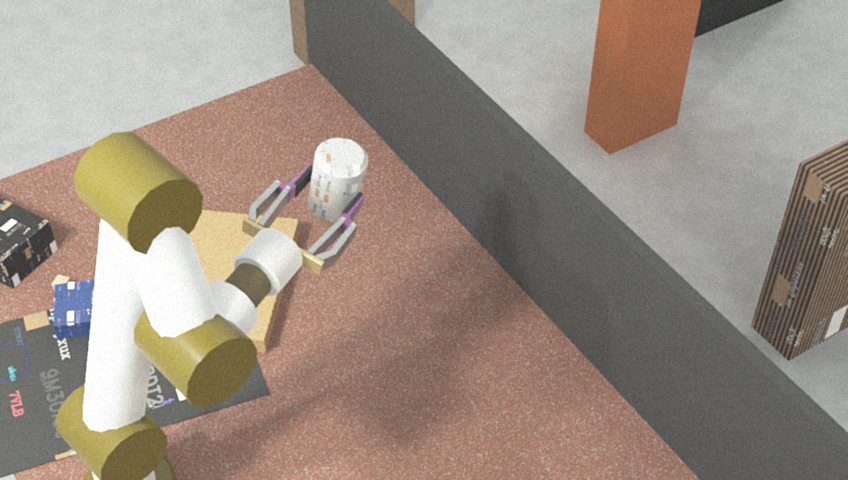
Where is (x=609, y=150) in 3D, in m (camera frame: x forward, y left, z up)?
(3.421, -0.521, 0.251)

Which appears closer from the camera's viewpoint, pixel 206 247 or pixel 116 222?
pixel 116 222

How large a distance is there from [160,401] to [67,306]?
215 millimetres

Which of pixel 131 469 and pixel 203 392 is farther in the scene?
pixel 131 469

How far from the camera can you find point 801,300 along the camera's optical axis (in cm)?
278.0

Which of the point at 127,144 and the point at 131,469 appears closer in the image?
the point at 127,144

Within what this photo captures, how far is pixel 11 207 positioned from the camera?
6.160 feet

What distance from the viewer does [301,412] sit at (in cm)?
168.5

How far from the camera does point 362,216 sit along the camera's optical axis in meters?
1.957

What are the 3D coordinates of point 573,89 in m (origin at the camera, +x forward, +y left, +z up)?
(3.641, -0.447, 0.450)

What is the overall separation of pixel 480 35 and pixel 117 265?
2.665 metres

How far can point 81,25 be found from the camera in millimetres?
3858

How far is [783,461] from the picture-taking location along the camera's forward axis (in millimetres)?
1428

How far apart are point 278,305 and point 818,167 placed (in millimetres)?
1333

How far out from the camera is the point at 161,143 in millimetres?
2080

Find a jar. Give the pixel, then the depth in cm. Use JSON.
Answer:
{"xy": [335, 179], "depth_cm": 147.0}

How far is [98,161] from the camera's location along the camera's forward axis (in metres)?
1.265

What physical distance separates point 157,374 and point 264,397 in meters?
0.160
